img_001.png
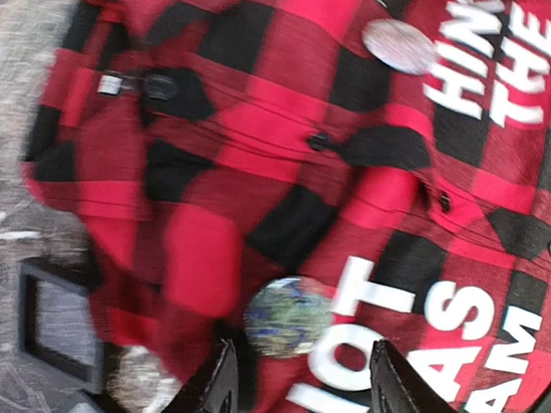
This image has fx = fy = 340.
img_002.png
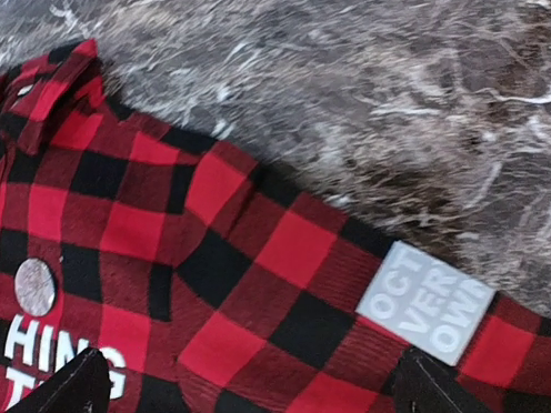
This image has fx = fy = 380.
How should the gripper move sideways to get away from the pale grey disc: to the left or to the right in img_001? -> left
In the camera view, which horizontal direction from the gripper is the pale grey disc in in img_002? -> left
